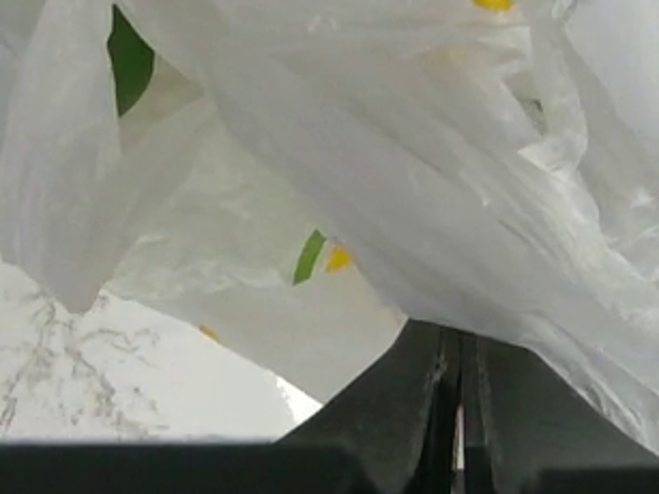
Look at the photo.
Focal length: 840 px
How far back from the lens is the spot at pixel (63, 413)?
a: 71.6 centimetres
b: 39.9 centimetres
b
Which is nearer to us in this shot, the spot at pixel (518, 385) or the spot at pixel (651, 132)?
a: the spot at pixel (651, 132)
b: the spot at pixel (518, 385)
b
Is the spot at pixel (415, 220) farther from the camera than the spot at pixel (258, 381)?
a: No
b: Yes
a
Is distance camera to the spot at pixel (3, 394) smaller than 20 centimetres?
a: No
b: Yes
a
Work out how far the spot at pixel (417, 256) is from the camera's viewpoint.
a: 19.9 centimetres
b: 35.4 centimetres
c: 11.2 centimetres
c
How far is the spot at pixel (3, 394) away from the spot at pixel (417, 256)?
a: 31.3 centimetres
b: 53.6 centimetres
a
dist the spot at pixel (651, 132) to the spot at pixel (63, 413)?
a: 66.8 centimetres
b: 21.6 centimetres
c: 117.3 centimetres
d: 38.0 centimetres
d
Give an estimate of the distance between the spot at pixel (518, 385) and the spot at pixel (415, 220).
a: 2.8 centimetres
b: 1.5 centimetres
a
